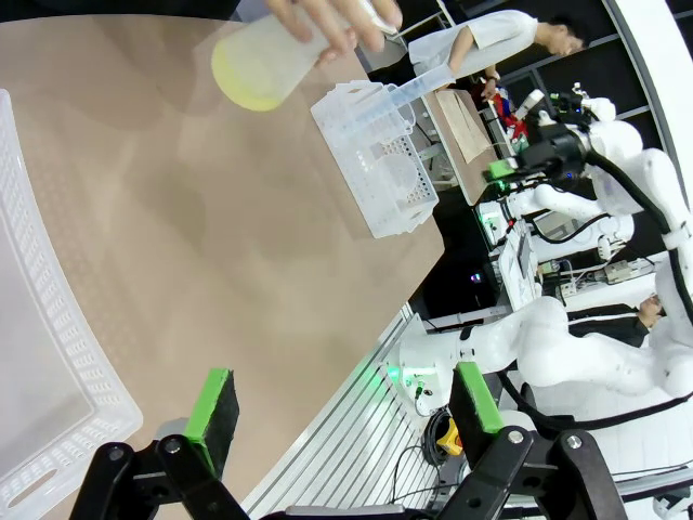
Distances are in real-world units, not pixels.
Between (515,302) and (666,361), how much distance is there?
4.465 feet

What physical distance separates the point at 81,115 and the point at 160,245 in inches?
6.67

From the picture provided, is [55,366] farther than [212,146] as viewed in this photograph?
No

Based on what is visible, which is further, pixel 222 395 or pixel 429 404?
pixel 429 404

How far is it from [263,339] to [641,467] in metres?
3.008

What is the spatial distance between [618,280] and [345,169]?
16.096ft

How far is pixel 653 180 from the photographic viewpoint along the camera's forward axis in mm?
482

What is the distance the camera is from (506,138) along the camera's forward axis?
368.2cm

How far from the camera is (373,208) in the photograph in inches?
27.19

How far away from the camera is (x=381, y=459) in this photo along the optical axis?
2.575 feet

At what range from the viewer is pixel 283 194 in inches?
21.69

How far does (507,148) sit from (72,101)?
407.3 centimetres

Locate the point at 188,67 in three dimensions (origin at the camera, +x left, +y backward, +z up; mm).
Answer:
(213, -460, 273)

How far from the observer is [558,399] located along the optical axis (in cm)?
294.8

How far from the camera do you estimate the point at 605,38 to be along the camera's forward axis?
10.762 feet

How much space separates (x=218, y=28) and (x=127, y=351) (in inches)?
19.79

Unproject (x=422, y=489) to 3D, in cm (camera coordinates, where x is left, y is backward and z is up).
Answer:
(-20.0, -87.5, -56.4)

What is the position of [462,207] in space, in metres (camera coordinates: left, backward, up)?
(-0.610, -1.940, 0.308)

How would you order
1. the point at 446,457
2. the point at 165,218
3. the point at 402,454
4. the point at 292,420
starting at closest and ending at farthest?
1. the point at 165,218
2. the point at 292,420
3. the point at 402,454
4. the point at 446,457

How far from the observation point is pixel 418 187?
2.769ft

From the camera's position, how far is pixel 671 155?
336.3cm

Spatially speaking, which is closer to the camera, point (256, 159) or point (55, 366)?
point (55, 366)

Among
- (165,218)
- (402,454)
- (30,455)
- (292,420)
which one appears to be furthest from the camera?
(402,454)
